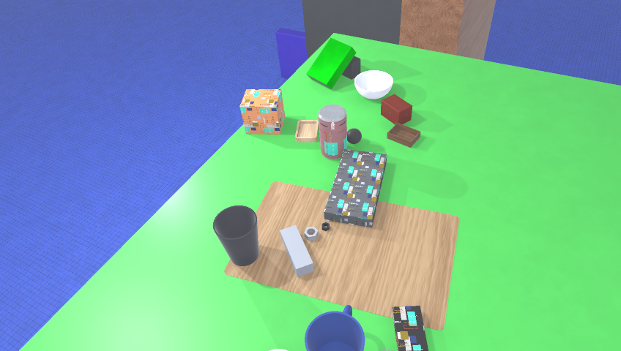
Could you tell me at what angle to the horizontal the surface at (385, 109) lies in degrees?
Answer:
90°
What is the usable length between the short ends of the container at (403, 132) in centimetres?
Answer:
6.3 centimetres
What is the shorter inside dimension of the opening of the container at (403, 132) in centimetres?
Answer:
4.4 centimetres
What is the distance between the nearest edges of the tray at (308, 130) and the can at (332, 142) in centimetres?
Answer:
2.9 centimetres
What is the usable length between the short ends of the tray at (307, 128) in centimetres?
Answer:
6.5 centimetres
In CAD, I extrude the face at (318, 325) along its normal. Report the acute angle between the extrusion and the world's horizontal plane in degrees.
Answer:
4°
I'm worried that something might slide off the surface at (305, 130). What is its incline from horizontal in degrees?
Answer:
0°
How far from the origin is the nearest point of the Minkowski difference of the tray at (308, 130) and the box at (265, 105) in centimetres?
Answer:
4.2 centimetres
